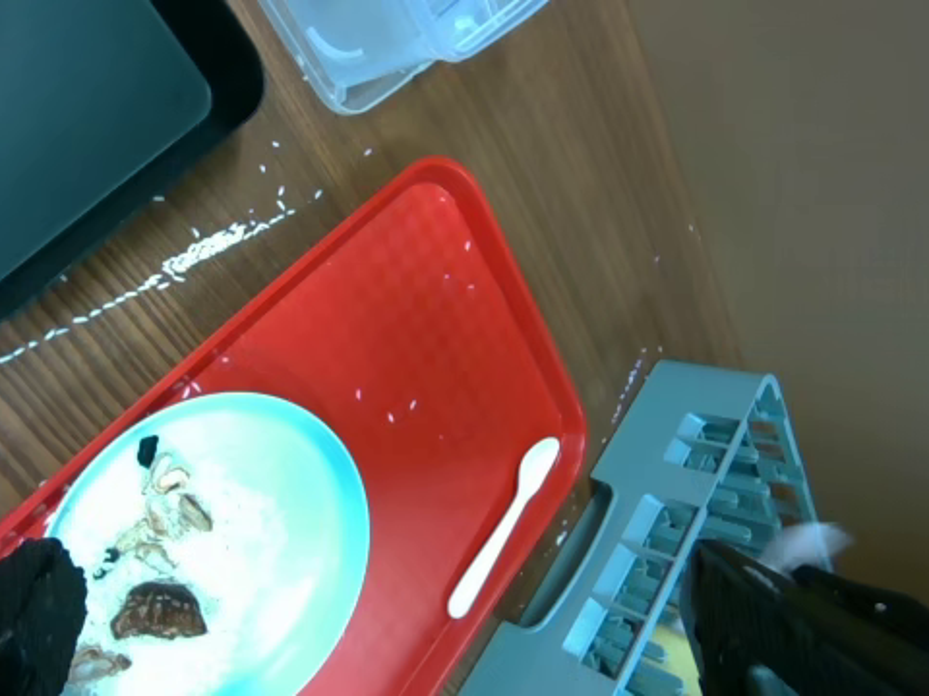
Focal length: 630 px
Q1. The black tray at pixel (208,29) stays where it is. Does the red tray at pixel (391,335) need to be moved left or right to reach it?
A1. left

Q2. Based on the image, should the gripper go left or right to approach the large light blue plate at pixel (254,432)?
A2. left

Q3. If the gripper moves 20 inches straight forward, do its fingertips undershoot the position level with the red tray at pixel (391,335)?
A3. nope

